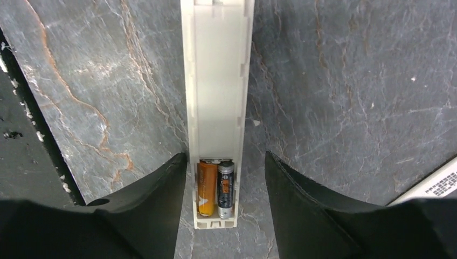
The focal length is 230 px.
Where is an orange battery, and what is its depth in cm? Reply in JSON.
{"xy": [207, 168], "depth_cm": 13.1}
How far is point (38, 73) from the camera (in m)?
0.121
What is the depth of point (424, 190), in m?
0.182
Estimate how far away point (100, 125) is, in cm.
13.9
